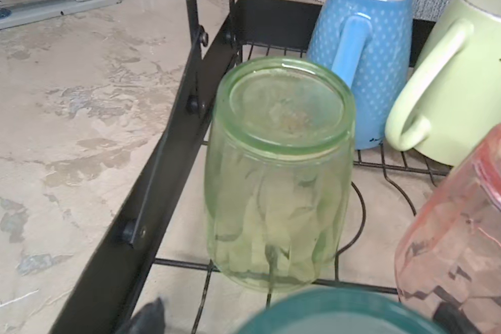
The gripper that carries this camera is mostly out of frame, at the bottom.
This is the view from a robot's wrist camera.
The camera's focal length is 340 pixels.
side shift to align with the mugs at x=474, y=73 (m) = right: 0.113
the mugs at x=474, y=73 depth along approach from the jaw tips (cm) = 15.3
